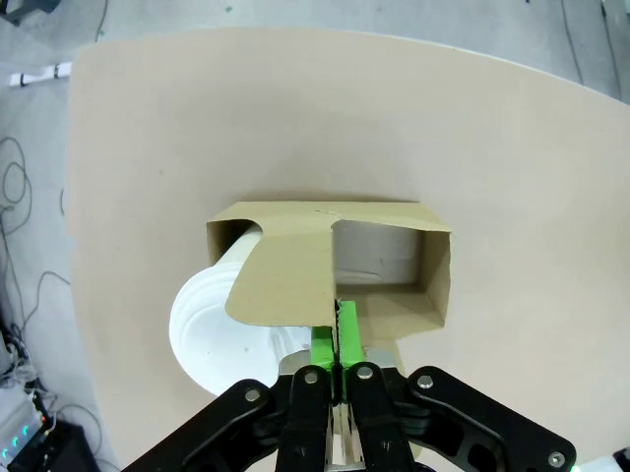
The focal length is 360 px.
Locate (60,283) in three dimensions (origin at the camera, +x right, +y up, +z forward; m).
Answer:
(-1.137, -0.190, 1.308)

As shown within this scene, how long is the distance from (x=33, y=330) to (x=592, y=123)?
2105 mm

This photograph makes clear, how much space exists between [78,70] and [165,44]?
114mm

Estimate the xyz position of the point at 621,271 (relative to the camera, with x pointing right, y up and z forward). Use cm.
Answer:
(41.1, -4.1, 35.1)

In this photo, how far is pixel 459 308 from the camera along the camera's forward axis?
0.359 m

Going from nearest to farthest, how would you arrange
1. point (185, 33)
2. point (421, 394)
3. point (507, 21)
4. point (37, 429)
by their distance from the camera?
point (421, 394), point (185, 33), point (507, 21), point (37, 429)

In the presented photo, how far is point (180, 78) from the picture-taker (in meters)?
0.312

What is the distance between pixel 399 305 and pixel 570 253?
0.230m

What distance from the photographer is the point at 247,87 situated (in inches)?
12.39

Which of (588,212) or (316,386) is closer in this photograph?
(316,386)

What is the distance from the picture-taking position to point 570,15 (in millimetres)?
1012

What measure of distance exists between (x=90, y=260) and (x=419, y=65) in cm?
40.7

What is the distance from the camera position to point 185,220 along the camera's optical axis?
1.117 ft

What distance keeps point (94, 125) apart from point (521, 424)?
419 millimetres

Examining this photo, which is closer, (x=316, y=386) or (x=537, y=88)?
(x=316, y=386)

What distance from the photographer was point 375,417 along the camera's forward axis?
82 millimetres

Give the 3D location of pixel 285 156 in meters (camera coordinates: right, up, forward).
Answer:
(-0.027, 0.079, 0.328)

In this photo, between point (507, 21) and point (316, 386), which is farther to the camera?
point (507, 21)

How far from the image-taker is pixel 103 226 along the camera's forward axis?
34.2cm

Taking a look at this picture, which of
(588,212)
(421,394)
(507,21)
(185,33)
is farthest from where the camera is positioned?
(507,21)

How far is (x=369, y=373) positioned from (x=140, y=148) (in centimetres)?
32.5

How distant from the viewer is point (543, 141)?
12.66 inches

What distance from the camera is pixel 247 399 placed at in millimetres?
94
